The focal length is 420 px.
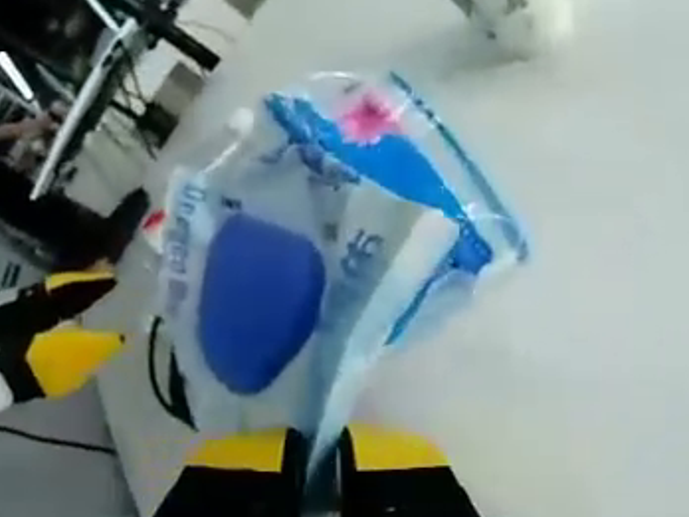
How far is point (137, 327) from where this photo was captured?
346mm

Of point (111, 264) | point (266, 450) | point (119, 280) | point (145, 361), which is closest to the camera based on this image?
point (266, 450)

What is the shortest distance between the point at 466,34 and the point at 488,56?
0.031m

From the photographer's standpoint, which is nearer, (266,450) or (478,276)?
(266,450)

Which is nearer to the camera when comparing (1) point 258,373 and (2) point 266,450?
(2) point 266,450

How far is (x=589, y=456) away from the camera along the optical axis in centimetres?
9.9

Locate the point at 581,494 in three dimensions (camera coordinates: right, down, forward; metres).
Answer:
(0.071, 0.070, 0.095)

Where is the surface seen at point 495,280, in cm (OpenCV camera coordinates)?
(5.6, 0.8, 14.7)

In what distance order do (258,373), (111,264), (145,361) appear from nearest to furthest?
(258,373), (145,361), (111,264)

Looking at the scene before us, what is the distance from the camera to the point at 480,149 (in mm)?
177

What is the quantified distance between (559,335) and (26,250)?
455.3cm

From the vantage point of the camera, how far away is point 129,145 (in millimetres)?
1601

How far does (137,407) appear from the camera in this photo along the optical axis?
286mm

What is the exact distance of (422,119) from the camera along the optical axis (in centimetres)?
20.7

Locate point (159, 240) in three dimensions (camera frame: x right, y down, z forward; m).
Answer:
(-0.123, -0.011, 0.260)

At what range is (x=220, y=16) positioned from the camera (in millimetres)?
1677

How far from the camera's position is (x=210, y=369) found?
176mm

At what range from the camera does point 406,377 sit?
155 mm

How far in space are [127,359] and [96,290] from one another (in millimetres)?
120

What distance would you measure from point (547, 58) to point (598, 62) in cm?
2.8

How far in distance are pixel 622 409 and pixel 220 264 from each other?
0.583ft

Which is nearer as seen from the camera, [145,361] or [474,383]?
[474,383]

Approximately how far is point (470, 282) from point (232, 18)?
79.50 inches
